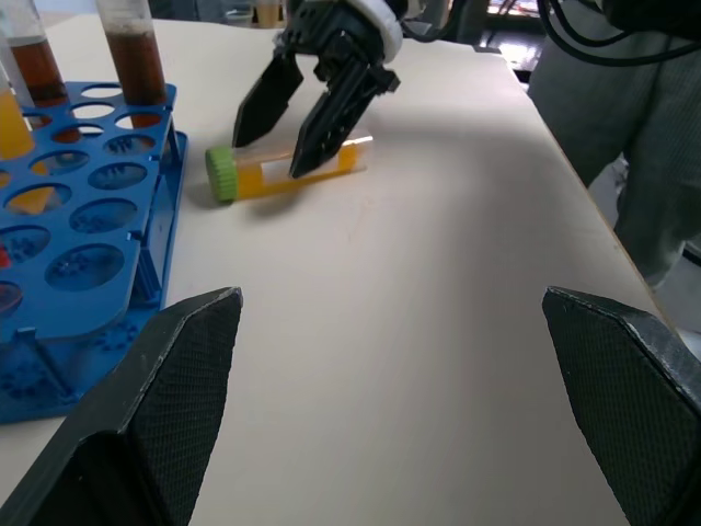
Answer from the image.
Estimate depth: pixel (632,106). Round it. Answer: 66 cm
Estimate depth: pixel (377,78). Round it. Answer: 26 cm
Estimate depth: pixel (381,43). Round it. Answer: 26 cm
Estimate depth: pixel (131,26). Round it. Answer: 26 cm
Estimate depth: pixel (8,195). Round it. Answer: 20 cm
